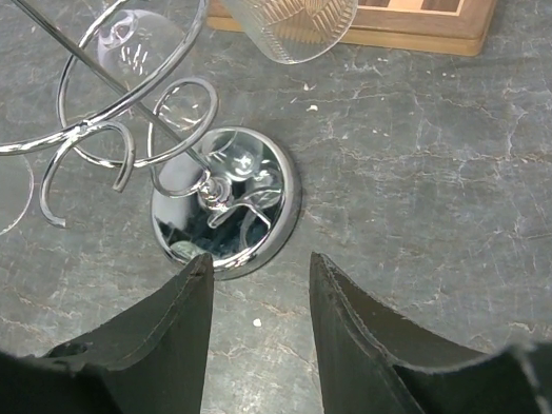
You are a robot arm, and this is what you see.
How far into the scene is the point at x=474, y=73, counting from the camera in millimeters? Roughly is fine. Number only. 390
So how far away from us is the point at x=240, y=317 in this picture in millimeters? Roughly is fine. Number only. 385
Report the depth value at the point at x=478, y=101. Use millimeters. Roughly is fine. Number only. 380
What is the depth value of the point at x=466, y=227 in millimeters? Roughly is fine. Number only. 350
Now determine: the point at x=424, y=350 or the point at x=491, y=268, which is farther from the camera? point at x=491, y=268
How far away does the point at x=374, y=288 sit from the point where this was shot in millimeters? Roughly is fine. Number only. 357
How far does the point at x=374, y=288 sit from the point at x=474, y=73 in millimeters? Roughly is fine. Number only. 202
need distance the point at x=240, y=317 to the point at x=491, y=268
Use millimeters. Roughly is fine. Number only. 200
